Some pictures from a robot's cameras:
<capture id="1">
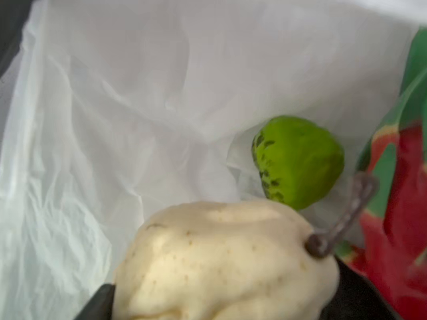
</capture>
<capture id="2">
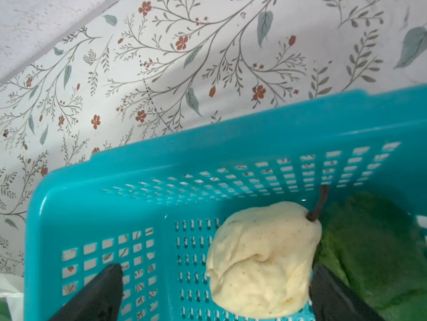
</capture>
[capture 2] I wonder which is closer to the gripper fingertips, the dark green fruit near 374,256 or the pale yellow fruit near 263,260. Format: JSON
{"estimate": "pale yellow fruit"}
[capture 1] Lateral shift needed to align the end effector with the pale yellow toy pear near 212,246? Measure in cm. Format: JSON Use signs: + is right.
{"right_cm": 0.5}
